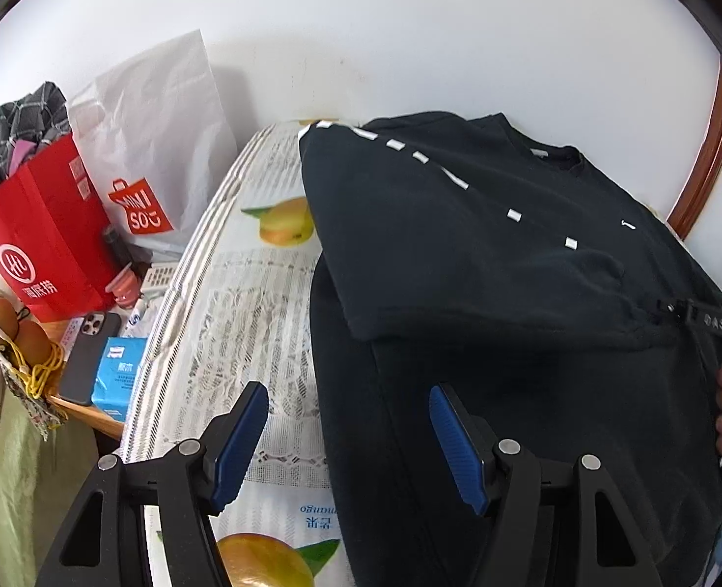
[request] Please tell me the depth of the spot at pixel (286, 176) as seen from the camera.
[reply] about 27.7 centimetres
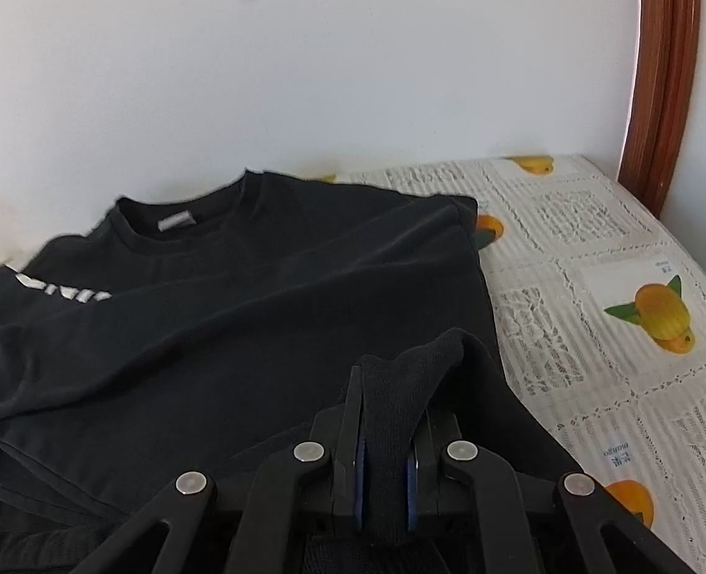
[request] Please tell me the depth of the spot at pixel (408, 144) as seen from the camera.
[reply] about 38.5 centimetres
